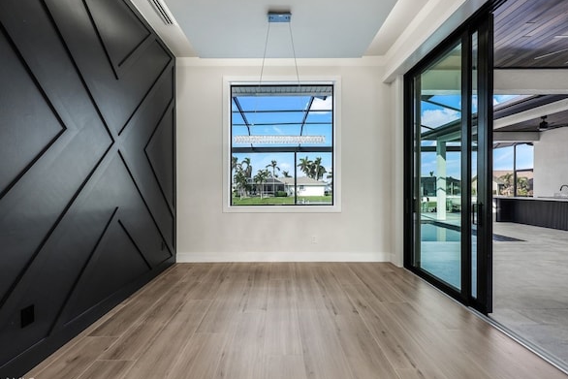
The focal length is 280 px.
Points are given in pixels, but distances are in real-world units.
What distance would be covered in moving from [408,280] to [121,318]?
3390 mm

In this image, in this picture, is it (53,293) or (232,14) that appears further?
(232,14)

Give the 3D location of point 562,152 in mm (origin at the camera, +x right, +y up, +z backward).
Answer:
(9160, 1216, -9226)

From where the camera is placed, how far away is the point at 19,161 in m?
1.73

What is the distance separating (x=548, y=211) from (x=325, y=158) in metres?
8.14

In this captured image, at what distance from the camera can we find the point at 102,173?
2.58 meters

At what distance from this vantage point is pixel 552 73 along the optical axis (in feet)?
16.7

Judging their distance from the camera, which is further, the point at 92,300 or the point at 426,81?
the point at 426,81

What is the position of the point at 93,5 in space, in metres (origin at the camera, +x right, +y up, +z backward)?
(-1.77, 1.71, -2.51)

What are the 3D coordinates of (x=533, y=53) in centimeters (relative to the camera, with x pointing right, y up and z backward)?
(398, 217, -445)

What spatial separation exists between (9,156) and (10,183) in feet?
0.55

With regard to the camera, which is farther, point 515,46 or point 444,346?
point 515,46

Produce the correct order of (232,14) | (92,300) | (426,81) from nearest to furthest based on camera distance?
(92,300), (232,14), (426,81)

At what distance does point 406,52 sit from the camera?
3760 millimetres

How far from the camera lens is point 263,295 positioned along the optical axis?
3173mm

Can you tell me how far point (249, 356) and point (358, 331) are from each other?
94cm

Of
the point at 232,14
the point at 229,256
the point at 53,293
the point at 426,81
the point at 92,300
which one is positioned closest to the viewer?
the point at 53,293

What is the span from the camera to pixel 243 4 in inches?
121

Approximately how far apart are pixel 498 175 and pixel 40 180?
14.7 metres

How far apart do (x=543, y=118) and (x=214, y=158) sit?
9.15m

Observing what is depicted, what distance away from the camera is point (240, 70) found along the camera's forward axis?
460 cm

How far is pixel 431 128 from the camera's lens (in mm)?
3743

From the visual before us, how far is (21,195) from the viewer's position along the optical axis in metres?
1.74
